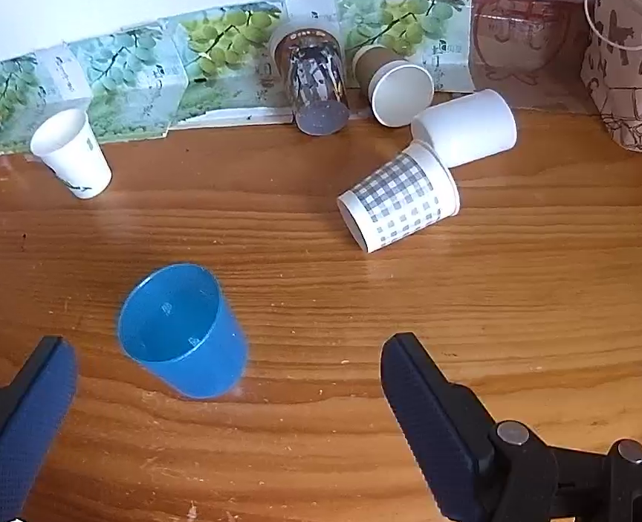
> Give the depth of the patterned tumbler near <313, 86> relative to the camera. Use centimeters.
43.7 centimeters
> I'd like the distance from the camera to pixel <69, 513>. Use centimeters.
28.8 centimeters
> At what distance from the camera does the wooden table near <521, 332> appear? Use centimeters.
34.4 centimeters
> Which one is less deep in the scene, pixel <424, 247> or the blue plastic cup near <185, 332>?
the blue plastic cup near <185, 332>
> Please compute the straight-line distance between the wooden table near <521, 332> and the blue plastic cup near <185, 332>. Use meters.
0.262 meters
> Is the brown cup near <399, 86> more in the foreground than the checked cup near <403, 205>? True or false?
false
